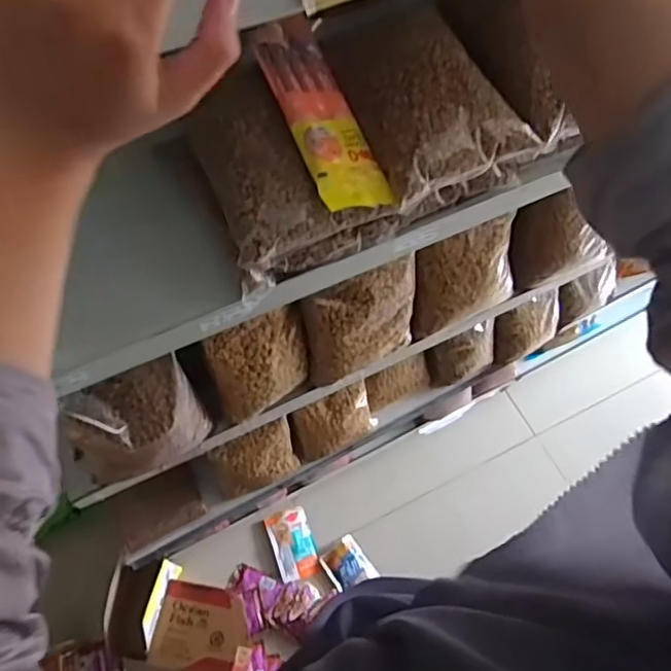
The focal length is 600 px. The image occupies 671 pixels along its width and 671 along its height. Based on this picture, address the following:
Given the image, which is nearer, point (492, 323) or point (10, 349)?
point (10, 349)

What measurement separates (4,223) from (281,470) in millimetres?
839

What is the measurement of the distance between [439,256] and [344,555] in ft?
2.70

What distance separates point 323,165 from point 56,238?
0.29 metres

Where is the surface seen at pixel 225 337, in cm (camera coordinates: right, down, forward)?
(-12.5, 0.2, 68.4)

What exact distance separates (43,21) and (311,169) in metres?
0.32

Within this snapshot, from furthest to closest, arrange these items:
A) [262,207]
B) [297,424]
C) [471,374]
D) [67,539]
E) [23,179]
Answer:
[67,539] > [471,374] > [297,424] > [262,207] > [23,179]

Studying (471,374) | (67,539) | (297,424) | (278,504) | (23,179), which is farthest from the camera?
(278,504)

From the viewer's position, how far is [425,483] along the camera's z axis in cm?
154.7

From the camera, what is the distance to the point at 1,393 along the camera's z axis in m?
0.24

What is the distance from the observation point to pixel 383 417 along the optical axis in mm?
1133

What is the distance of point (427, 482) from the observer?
1547 mm

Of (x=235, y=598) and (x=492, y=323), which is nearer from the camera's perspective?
(x=492, y=323)

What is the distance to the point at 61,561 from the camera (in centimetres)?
125.7

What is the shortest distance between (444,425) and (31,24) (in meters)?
1.36

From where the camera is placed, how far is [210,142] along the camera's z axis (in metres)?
0.52

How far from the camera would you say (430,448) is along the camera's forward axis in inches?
60.69

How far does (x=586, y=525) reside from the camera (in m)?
0.38

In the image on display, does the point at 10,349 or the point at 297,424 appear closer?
the point at 10,349

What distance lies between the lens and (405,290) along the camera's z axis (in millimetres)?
765

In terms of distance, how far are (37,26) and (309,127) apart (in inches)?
12.85

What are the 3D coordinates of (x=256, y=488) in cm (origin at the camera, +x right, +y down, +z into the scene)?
(-13.3, 25.8, 101.3)

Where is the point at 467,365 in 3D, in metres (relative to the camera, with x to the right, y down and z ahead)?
(0.243, 0.056, 1.106)
